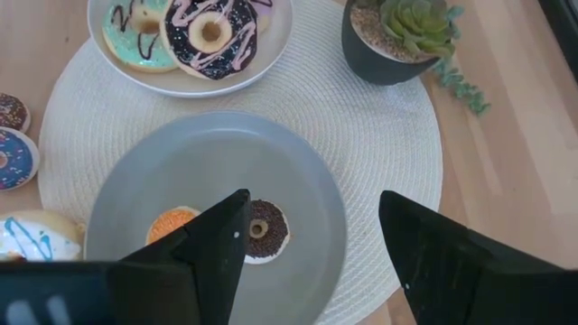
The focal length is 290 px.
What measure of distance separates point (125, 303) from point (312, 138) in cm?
25.0

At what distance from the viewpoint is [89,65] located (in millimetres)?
276

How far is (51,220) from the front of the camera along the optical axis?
20.4 cm

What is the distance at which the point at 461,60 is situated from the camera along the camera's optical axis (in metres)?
0.343

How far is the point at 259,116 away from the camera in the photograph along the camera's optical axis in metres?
0.258

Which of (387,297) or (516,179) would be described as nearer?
(387,297)

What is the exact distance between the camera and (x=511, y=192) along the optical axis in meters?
0.294

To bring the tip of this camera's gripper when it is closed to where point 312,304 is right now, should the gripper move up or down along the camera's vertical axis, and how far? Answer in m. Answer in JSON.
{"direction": "down", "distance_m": 0.091}

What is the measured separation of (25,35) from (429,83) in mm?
418

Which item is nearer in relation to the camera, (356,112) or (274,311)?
(274,311)

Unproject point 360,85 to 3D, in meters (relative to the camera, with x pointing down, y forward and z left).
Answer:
(-0.082, 0.312, -0.076)

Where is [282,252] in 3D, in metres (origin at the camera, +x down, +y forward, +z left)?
(0.074, 0.241, 0.006)

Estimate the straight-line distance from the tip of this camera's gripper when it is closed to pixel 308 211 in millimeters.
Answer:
148

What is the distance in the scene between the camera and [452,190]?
11.25 inches

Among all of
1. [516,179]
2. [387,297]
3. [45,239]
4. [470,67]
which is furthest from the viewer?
[470,67]

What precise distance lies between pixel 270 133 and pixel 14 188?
0.211 m

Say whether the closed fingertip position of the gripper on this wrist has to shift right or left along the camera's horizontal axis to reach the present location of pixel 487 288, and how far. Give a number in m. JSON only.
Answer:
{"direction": "right", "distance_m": 0.027}

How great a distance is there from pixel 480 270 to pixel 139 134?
26.9 cm

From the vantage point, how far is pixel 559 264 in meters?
0.276

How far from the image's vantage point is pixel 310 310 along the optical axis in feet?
0.729

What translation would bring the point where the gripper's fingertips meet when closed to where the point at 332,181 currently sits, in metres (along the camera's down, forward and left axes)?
(-0.002, 0.141, -0.026)

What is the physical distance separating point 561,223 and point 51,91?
506 mm

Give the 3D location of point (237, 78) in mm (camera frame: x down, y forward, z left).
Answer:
(-81, 281, 50)

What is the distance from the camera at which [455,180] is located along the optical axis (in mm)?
290

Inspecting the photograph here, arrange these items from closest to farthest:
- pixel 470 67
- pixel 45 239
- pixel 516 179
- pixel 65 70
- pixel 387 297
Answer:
pixel 45 239
pixel 387 297
pixel 65 70
pixel 516 179
pixel 470 67

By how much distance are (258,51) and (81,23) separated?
18.2 cm

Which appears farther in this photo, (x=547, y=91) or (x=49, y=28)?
(x=547, y=91)
